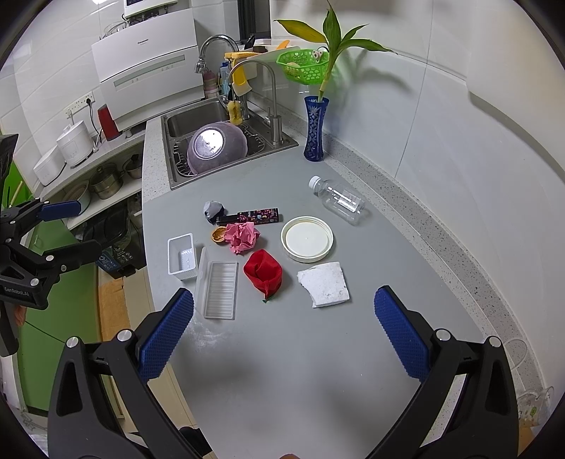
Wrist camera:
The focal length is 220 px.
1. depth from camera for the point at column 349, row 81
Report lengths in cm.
40.3
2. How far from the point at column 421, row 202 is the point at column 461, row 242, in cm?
12.1
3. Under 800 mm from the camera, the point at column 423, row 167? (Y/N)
Y.
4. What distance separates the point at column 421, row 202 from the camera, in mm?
383
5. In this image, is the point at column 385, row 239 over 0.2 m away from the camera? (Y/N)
Y.
